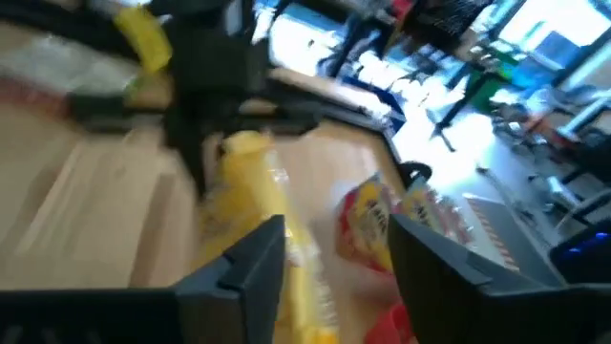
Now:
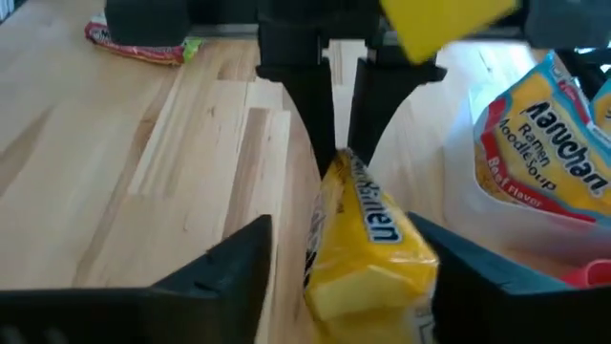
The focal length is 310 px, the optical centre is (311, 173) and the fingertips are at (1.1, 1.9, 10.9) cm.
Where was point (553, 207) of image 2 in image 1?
[377, 268]
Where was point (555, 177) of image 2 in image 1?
[378, 248]
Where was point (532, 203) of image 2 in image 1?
[366, 265]
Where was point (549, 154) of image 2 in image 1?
[376, 233]
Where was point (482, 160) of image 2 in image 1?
[339, 233]
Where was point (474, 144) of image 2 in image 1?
[334, 222]
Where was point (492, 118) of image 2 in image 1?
[346, 205]
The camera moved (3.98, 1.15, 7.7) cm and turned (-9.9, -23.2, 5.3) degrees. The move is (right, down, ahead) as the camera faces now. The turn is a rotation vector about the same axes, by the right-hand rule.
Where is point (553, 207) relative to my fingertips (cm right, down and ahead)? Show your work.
Same point in image 1: (377, 268)
Lens distortion: small, but the parallax is too slight for a reliable depth
Depth ≈ 21.0 cm
Right of the camera ≈ 16.6 cm
Down from the camera ≈ 2.4 cm
Offset = (right, down, depth) - fingertips = (16.6, 2.4, 21.0) - (1.1, 1.9, 10.9) = (15.5, 0.5, 10.1) cm
Is that point where the fingertips would close? no
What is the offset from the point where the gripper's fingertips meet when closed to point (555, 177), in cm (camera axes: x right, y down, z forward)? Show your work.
Same point in image 1: (378, 248)
Lens distortion: small, but the parallax is too slight for a reliable depth
Depth ≈ 20.6 cm
Right of the camera ≈ 16.4 cm
Down from the camera ≈ 0.3 cm
Offset = (right, down, depth) - fingertips = (16.4, 0.3, 20.6) - (1.1, 1.9, 10.9) = (15.3, -1.6, 9.7) cm
Is that point where the fingertips would close? no
